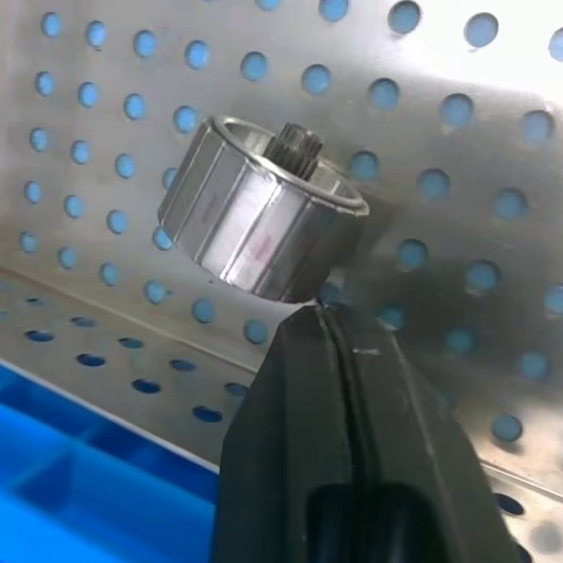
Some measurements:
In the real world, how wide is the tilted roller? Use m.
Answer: 0.032
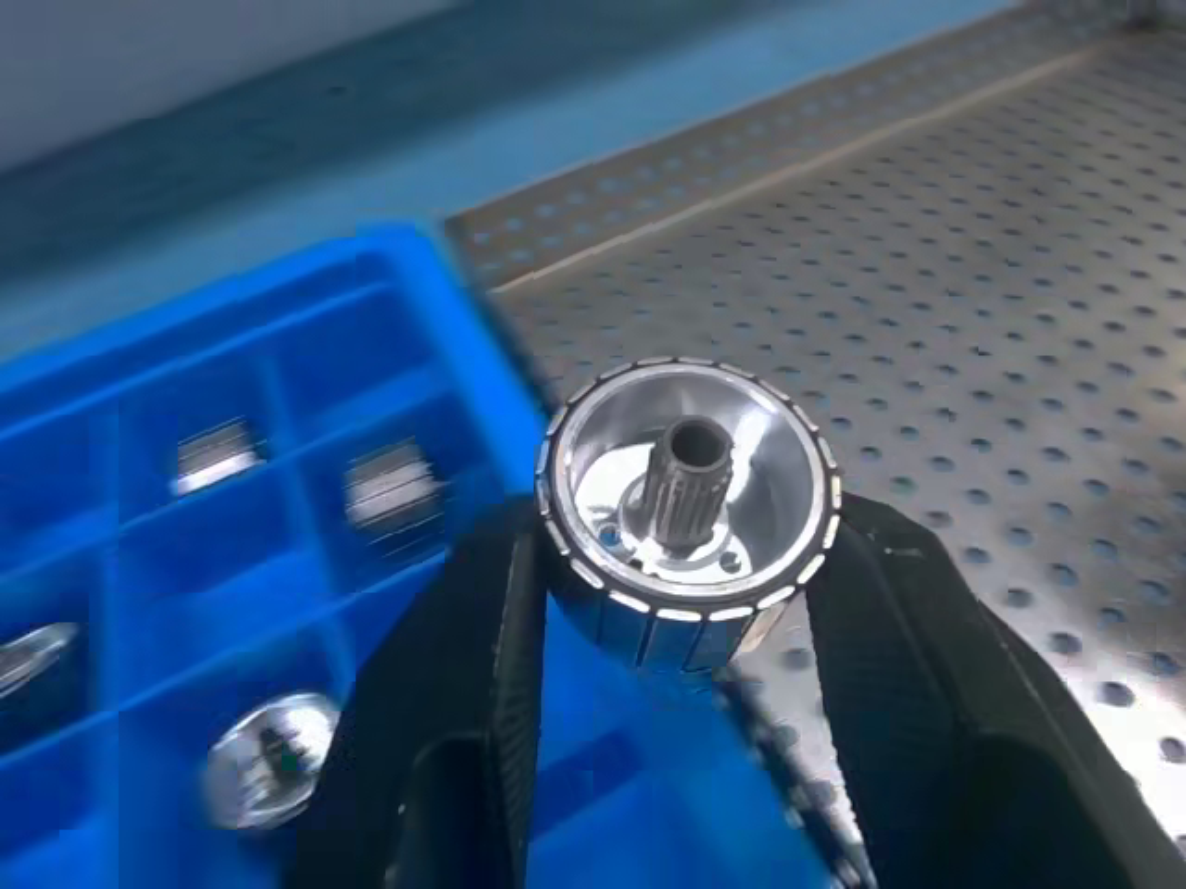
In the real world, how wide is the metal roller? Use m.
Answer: 0.038
